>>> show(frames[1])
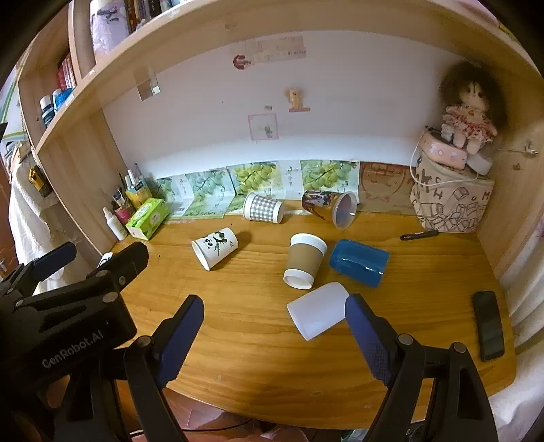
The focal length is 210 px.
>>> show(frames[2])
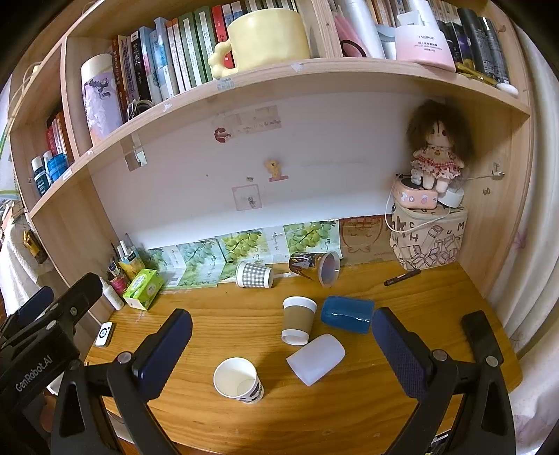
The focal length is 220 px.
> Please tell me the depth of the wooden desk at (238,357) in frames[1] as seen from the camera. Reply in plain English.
I'd say 30.2 centimeters.
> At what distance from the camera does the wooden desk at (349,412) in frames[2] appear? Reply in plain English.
I'd estimate 26.9 centimeters.
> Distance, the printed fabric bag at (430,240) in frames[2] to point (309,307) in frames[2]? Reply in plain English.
I'd say 33.4 centimeters.
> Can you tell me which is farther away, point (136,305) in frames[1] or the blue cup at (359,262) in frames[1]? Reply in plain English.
Looks like point (136,305) in frames[1].
